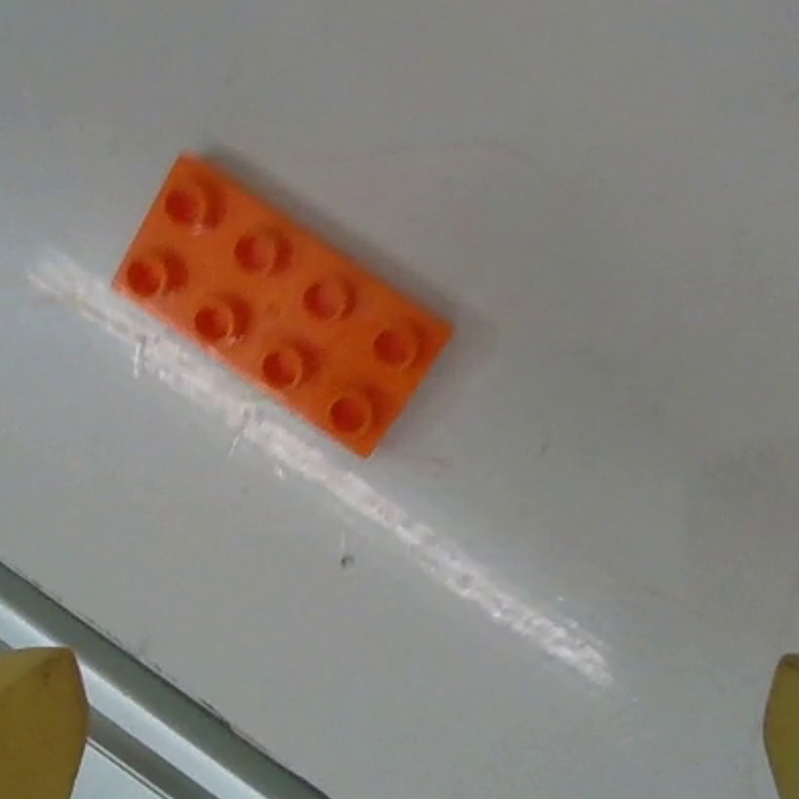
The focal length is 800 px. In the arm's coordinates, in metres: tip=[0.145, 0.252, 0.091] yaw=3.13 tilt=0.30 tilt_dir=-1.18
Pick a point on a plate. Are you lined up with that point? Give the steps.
Plate: pixel (280, 303)
Spot straight below the gripper: (470, 493)
Gap right in the image: about -0.037 m
Gap up in the image: about 0.041 m
Image right, in the arm's axes = (cos(yaw), sin(yaw)) = (cos(3.13), sin(3.13)) = (-1.000, 0.012)
Image up, in the arm's axes = (-sin(yaw), cos(yaw)) = (-0.012, -1.000)
Move = gap right * image right + gap up * image up = -0.037 * (-1.000, 0.012) + 0.041 * (-0.012, -1.000) = (0.037, -0.041) m
Target = tip + move = (0.145, 0.252) + (0.037, -0.041) = (0.182, 0.211) m
Distance to move = sqrt(0.037^2 + (-0.041)^2) = 0.055 m
Lined up (within 0.02 m)? 0.055 >= 0.02, so no
